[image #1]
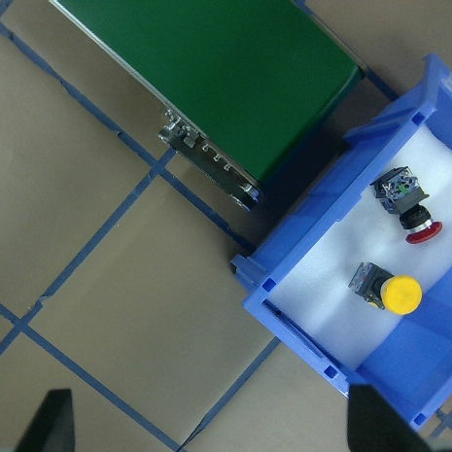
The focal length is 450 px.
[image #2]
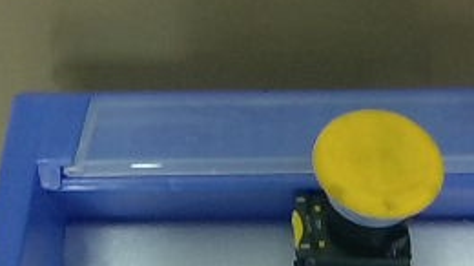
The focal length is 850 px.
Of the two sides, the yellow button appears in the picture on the right.
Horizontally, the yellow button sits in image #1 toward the right.
